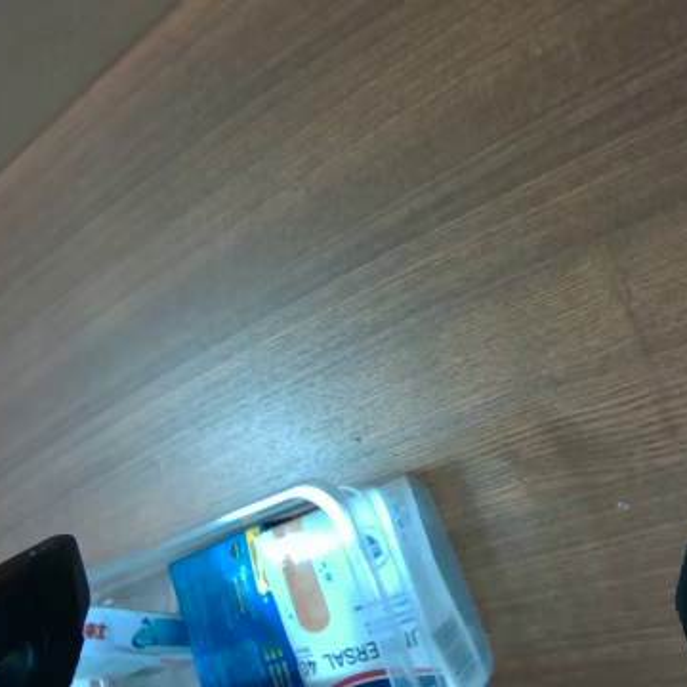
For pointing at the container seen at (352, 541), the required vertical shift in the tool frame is down.
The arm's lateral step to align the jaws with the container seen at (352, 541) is 2.3 cm left.
